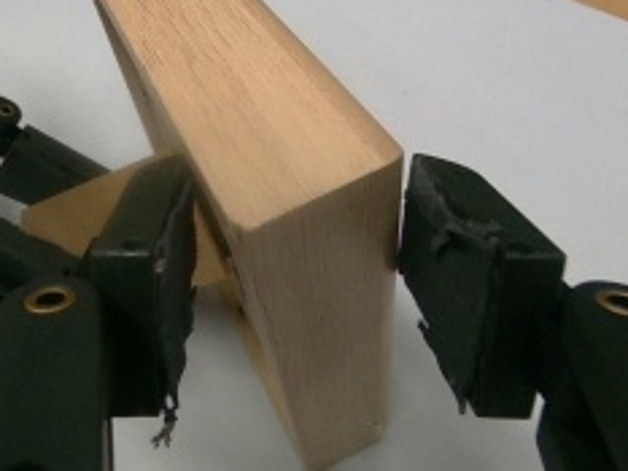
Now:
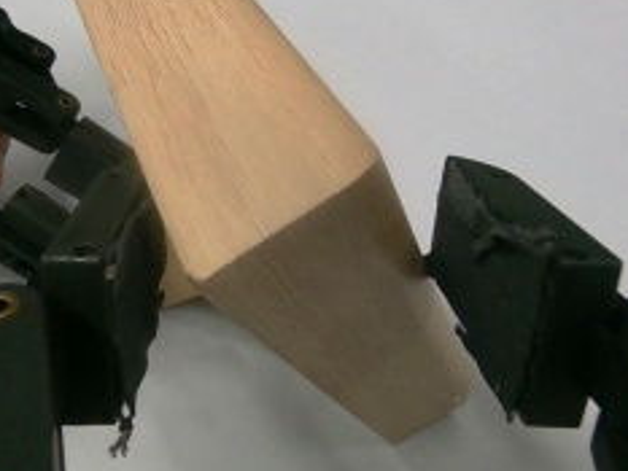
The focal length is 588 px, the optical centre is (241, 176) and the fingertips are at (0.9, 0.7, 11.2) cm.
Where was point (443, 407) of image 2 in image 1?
[364, 439]
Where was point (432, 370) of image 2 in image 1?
[370, 389]
